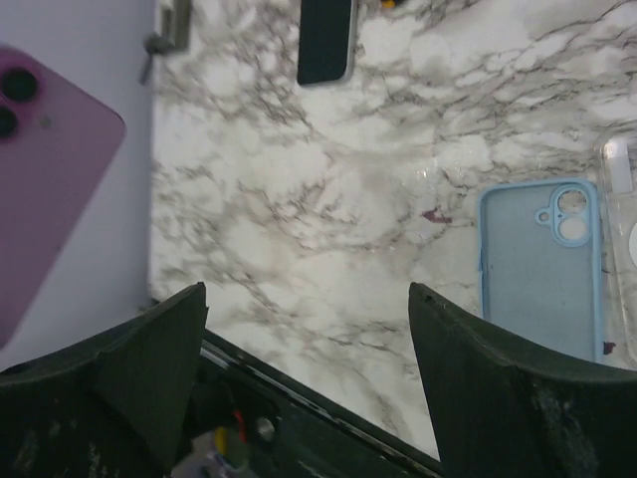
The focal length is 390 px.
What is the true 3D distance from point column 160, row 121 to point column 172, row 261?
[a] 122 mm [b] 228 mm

[b] 228 mm

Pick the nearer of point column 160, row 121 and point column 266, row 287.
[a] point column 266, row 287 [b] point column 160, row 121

[a] point column 266, row 287

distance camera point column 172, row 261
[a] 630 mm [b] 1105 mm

[a] 630 mm

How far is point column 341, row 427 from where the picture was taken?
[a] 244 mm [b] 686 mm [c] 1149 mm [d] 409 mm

[d] 409 mm

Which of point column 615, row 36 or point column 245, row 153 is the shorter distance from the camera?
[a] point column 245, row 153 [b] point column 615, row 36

[b] point column 615, row 36

